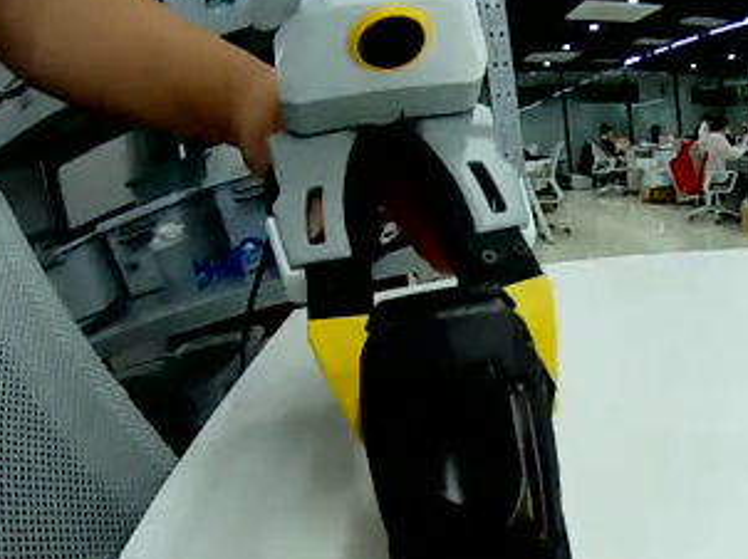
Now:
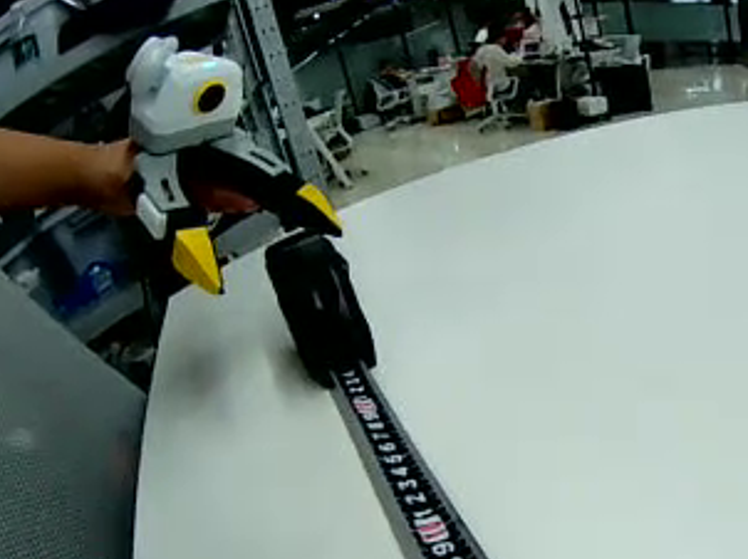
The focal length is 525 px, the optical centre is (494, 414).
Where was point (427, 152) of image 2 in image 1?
[633, 227]
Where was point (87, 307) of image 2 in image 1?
[227, 286]
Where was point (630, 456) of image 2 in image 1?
out of view
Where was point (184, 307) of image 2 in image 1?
[296, 335]
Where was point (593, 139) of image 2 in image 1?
out of view
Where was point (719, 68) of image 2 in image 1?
out of view
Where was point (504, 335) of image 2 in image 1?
out of view
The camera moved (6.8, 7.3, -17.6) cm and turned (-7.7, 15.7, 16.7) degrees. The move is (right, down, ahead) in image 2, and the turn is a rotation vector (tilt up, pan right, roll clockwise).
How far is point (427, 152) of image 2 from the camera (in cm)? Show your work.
Same point in image 1: (633, 227)
Lens distortion: too large to triangulate
Depth ≈ 413.7 cm
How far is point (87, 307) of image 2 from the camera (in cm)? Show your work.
Same point in image 1: (227, 286)
Lens distortion: too large to triangulate
Depth ≈ 95.2 cm
